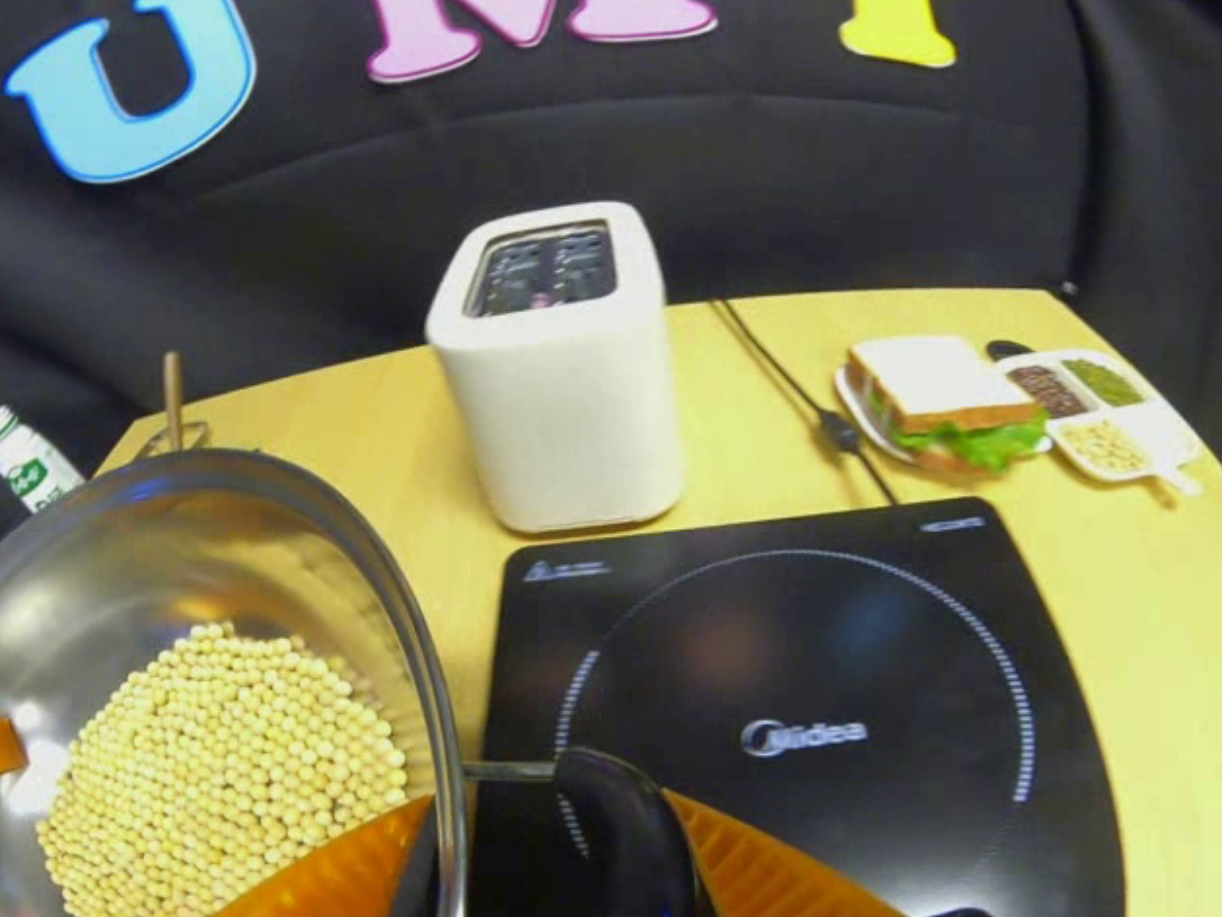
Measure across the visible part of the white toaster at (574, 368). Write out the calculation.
True size ≈ 12.1 cm
Opposite edges: (450, 389), (673, 352)
Size in the image = √((673 - 450)² + (389 - 352)²) = 226 px
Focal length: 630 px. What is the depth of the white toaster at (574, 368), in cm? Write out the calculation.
Depth = focal length · true size / size in the image = 630 · 12.1 / 226 = 33.7 cm
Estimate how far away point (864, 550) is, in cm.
29.1
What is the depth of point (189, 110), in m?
0.481
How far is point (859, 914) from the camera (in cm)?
7.4
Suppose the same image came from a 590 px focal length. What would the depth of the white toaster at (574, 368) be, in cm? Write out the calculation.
Depth = focal length · true size / size in the image = 590 · 12.1 / 226 = 31.6 cm
